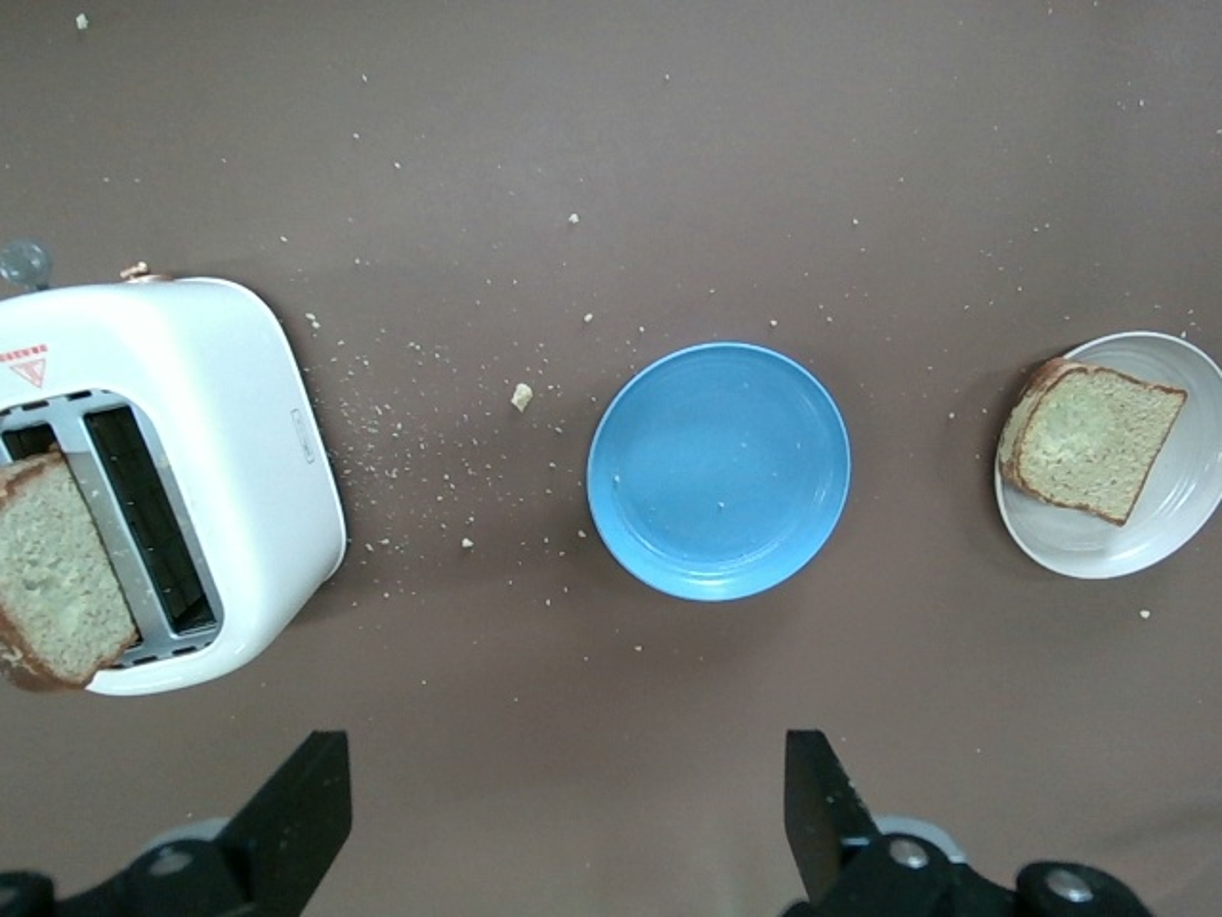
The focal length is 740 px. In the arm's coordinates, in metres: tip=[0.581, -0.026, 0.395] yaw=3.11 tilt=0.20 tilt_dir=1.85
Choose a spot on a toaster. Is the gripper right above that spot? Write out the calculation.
Toaster: pixel (163, 383)
Where the gripper would land: (569, 403)
Error right in the picture: about -0.204 m
Error up in the picture: about 0.049 m
Picture right, in the arm's axes = (cos(yaw), sin(yaw)) = (cos(3.11), sin(3.11)) = (-1.000, 0.032)
Picture up, in the arm's axes = (-sin(yaw), cos(yaw)) = (-0.032, -1.000)
Move = error right * picture right + error up * picture up = -0.204 * (-1.000, 0.032) + 0.049 * (-0.032, -1.000) = (0.202, -0.056) m
Target = tip + move = (0.581, -0.026) + (0.202, -0.056) = (0.783, -0.082) m
Length of the move = sqrt(0.202^2 + (-0.056)^2) = 0.210 m
Lined up (within 0.02 m)? 0.210 >= 0.02, so no
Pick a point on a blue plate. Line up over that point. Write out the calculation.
Blue plate: pixel (718, 453)
Where the gripper would land: (569, 403)
Error right in the picture: about 0.112 m
Error up in the picture: about -0.040 m
Picture right, in the arm's axes = (cos(yaw), sin(yaw)) = (cos(3.11), sin(3.11)) = (-1.000, 0.032)
Picture up, in the arm's axes = (-sin(yaw), cos(yaw)) = (-0.032, -1.000)
Move = error right * picture right + error up * picture up = 0.112 * (-1.000, 0.032) + (-0.040) * (-0.032, -1.000) = (-0.111, 0.044) m
Target = tip + move = (0.581, -0.026) + (-0.111, 0.044) = (0.470, 0.018) m
Length of the move = sqrt((-0.111)^2 + 0.044^2) = 0.119 m
Lined up to begin with (within 0.02 m)? 0.119 >= 0.02, so no
